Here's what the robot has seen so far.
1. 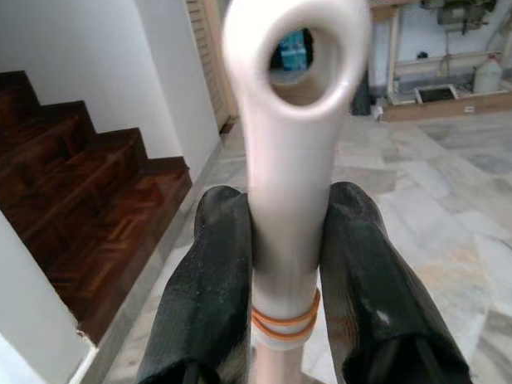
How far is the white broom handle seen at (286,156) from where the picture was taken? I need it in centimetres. 6.9
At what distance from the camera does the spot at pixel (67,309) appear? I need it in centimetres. 80.6
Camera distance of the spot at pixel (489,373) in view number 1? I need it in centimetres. 76.8
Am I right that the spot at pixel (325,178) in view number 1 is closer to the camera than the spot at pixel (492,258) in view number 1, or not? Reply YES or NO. YES
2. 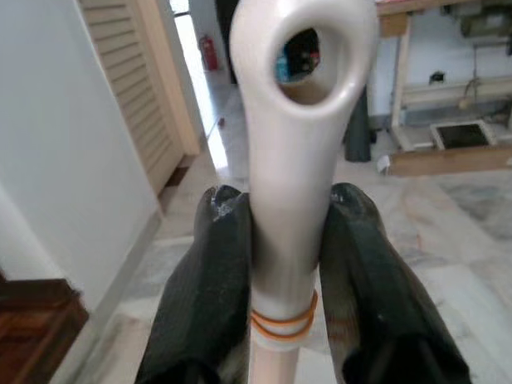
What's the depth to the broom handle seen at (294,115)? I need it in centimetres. 6.4
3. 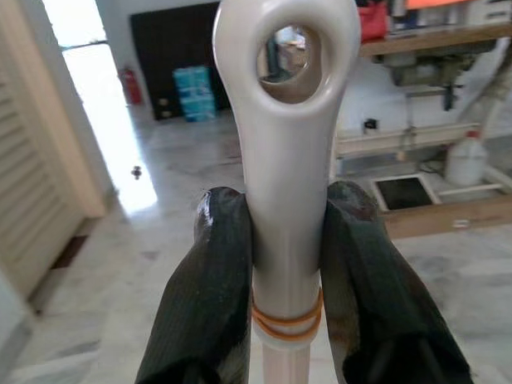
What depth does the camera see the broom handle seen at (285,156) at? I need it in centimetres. 7.2
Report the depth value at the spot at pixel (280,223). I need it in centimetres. 8.3
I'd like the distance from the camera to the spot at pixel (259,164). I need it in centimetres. 7.6
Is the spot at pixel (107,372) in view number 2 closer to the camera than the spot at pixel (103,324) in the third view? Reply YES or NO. YES
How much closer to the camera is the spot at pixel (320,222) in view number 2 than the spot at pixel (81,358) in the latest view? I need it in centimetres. 84.3
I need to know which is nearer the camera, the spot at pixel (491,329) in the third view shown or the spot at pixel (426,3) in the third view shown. spot at pixel (491,329) in the third view shown
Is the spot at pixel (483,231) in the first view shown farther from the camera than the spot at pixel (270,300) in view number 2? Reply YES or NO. YES
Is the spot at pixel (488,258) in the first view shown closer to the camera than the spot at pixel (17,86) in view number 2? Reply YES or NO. NO
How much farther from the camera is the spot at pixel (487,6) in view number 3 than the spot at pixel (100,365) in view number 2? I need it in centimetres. 15.5
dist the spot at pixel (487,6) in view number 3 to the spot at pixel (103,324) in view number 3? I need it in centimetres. 153.4
